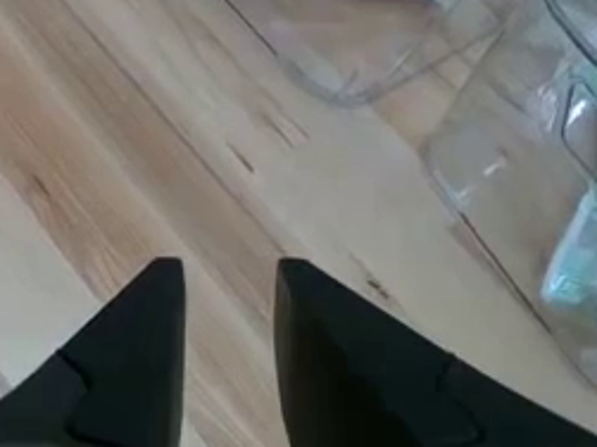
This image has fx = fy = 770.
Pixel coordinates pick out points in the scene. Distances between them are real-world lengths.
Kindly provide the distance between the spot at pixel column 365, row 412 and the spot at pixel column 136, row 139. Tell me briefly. Looks like 26.1 centimetres.
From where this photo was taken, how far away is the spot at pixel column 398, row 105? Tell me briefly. Roughly 39.4 centimetres from the viewpoint.
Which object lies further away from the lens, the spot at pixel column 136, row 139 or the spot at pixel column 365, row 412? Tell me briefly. My answer is the spot at pixel column 136, row 139.
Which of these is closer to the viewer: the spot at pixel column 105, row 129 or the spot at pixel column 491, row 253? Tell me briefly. That would be the spot at pixel column 105, row 129.
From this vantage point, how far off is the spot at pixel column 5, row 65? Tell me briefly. That's 31.0 centimetres.
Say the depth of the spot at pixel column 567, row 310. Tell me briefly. Its depth is about 35.2 centimetres.
